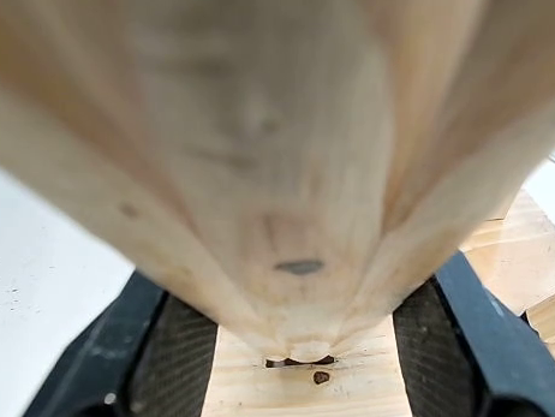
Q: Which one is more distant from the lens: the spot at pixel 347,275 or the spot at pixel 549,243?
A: The spot at pixel 549,243 is more distant.
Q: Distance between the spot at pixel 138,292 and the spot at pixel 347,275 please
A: Roughly 3.7 centimeters in a straight line.
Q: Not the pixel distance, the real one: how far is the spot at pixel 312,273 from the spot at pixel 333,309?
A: Estimated: 1.4 centimeters.
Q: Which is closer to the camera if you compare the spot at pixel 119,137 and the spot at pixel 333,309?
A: Should be the spot at pixel 119,137.
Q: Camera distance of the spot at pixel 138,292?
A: It's roughly 6.5 centimeters from the lens.
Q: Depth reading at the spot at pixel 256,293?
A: Roughly 6.5 centimeters from the viewpoint.
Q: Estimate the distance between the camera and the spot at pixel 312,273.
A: 6.0 centimeters, roughly.
